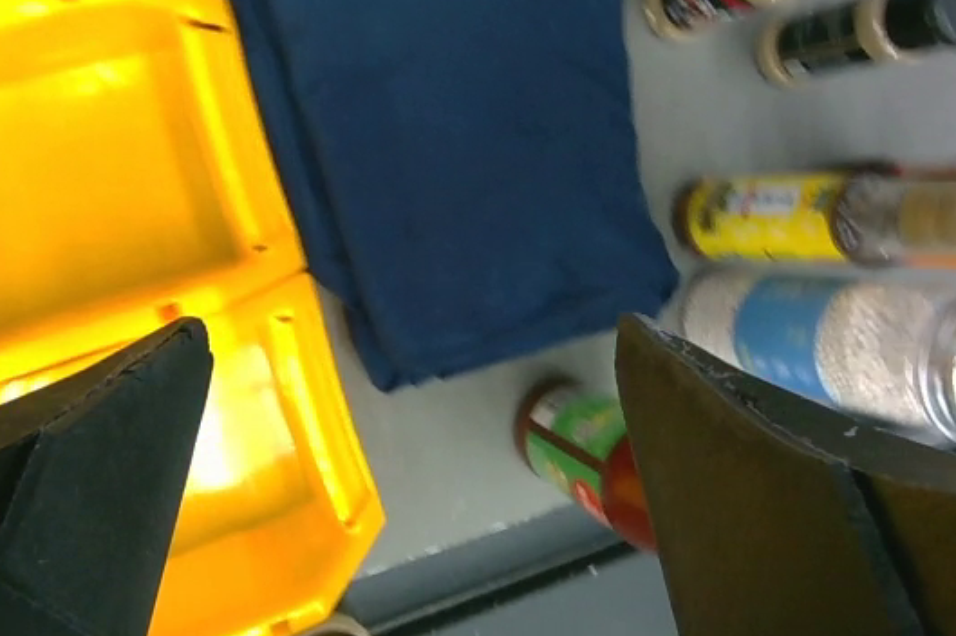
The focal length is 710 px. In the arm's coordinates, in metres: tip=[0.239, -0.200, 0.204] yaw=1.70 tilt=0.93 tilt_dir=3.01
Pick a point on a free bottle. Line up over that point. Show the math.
Free bottle: pixel (895, 24)
Where the gripper would land: (298, 293)
Offset right in the picture ≈ 0.270 m
Offset up in the picture ≈ 0.122 m
Picture right, in the arm's axes = (cos(yaw), sin(yaw)) = (cos(1.70), sin(1.70)) = (-0.129, 0.992)
Picture up, in the arm's axes = (-sin(yaw), cos(yaw)) = (-0.992, -0.129)
Move = offset right × picture right + offset up × picture up = 0.270 × (-0.129, 0.992) + 0.122 × (-0.992, -0.129) = (-0.156, 0.252) m
Target = tip + move = (0.239, -0.200) + (-0.156, 0.252) = (0.083, 0.052) m
Length of the move = √((-0.156)² + 0.252²) = 0.296 m
Lined up already (within 0.02 m)? 0.296 ≥ 0.02, so no
